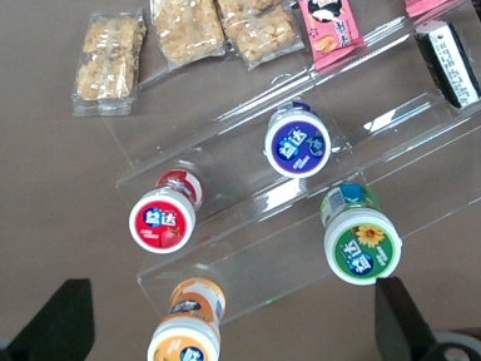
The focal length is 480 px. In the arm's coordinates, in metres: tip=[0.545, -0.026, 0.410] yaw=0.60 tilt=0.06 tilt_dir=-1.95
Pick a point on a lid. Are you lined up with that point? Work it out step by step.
Lid: pixel (361, 241)
Going straight down, the gripper lands at: (272, 134)
Error right in the image: about 0.066 m
Error up in the image: about -0.068 m
Image right, in the arm's axes = (cos(yaw), sin(yaw)) = (cos(0.60), sin(0.60)) = (0.825, 0.565)
Image up, in the arm's axes = (-sin(yaw), cos(yaw)) = (-0.565, 0.825)
Move = error right * image right + error up * image up = 0.066 * (0.825, 0.565) + (-0.068) * (-0.565, 0.825) = (0.093, -0.019) m
Target = tip + move = (0.545, -0.026) + (0.093, -0.019) = (0.638, -0.045) m
Length of the move = sqrt(0.093^2 + (-0.019)^2) = 0.095 m
Lined up (within 0.02 m)? 0.095 >= 0.02, so no
